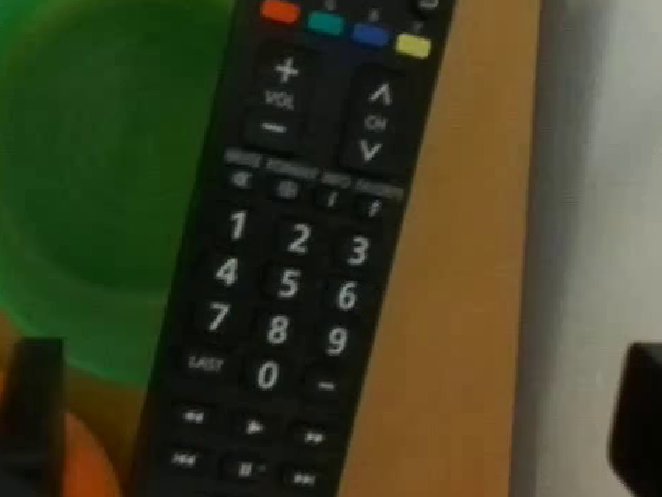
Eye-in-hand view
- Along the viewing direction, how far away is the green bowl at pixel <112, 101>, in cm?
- about 28.4 cm
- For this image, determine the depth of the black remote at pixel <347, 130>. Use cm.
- about 23.5 cm
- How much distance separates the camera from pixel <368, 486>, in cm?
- about 33.6 cm
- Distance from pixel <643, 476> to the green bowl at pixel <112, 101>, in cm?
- about 17.8 cm
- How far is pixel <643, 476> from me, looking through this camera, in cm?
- about 16.2 cm
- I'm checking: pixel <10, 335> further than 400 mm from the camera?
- no
